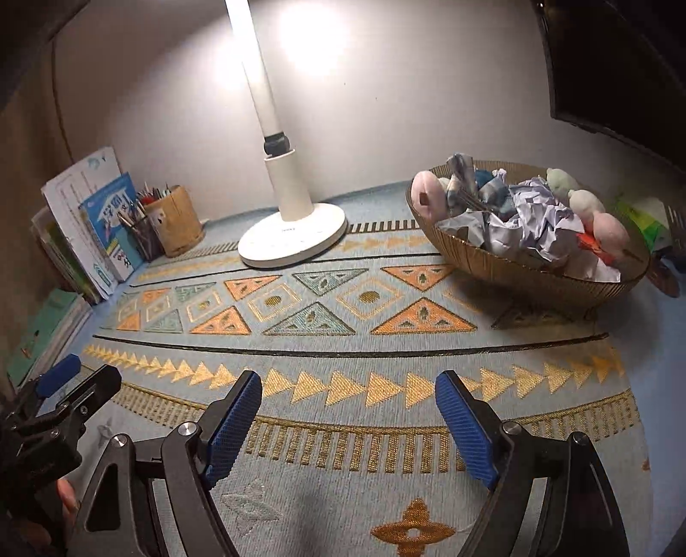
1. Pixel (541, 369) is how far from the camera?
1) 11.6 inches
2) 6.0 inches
2) 6.0 inches
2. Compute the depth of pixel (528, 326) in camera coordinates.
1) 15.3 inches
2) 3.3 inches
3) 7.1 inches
3) 7.1 inches
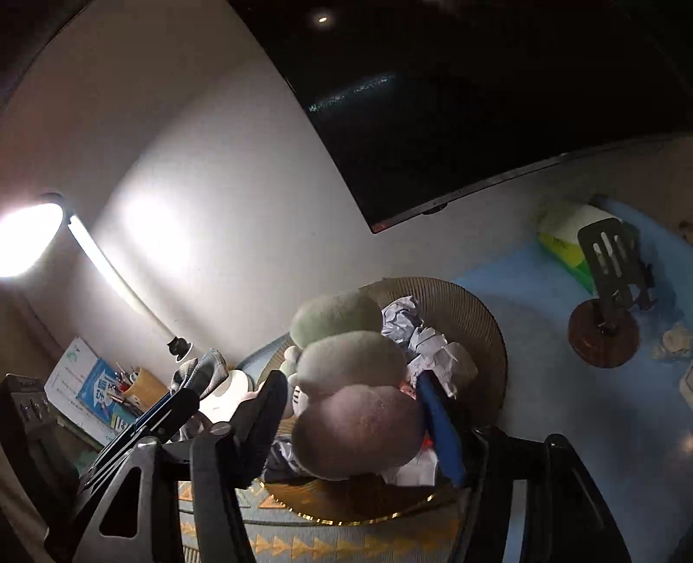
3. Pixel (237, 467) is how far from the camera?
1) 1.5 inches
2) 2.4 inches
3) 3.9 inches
2) 2.4 inches
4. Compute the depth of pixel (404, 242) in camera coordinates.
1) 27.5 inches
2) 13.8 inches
2) 13.8 inches
